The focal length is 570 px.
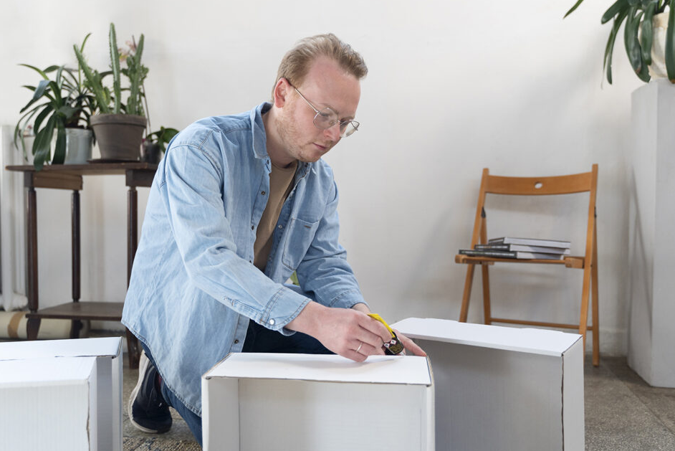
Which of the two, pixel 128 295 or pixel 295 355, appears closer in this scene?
pixel 295 355

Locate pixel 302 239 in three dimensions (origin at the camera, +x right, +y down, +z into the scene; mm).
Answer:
(-80, 32, 1277)

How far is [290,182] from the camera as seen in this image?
4.19ft

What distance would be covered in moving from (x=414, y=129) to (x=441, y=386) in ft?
4.56

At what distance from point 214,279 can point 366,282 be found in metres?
1.54

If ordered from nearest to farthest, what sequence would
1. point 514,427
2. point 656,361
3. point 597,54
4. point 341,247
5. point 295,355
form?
point 295,355 → point 514,427 → point 341,247 → point 656,361 → point 597,54

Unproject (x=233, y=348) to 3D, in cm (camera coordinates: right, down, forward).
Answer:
(-20, 24, 111)

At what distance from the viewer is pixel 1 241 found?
243 cm

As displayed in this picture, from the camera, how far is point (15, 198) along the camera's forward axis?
8.10ft

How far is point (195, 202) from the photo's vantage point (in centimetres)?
98

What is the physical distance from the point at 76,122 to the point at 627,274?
2.20 meters

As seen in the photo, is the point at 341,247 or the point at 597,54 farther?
the point at 597,54

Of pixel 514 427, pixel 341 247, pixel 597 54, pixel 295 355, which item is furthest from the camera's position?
pixel 597 54

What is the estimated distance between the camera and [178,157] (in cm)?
104

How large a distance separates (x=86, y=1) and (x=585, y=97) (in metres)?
2.15

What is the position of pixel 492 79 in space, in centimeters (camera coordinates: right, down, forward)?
(63, -59, 231)

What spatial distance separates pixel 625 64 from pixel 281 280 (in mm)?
1738

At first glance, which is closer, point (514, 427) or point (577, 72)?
point (514, 427)

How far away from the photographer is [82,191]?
2500 mm

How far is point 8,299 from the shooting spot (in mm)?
2448

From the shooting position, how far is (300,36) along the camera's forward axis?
7.90 ft

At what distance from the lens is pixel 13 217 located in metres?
2.47

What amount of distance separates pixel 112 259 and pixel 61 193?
384 millimetres
